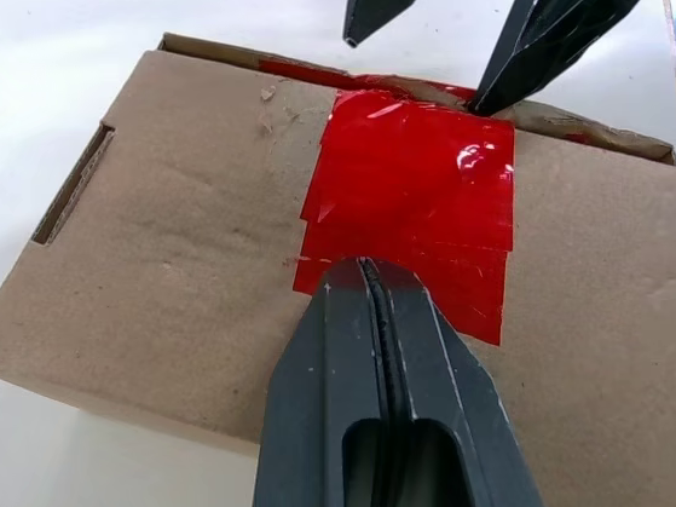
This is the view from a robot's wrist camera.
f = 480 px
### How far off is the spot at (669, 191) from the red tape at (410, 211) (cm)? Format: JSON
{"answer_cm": 6.4}

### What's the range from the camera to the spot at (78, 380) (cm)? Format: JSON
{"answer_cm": 8.9}

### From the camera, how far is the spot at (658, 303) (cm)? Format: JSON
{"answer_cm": 10.3}

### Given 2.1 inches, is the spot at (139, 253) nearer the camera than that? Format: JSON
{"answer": false}

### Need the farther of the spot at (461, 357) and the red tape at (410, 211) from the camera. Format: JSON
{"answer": "red tape at (410, 211)"}

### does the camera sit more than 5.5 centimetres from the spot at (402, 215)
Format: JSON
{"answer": true}

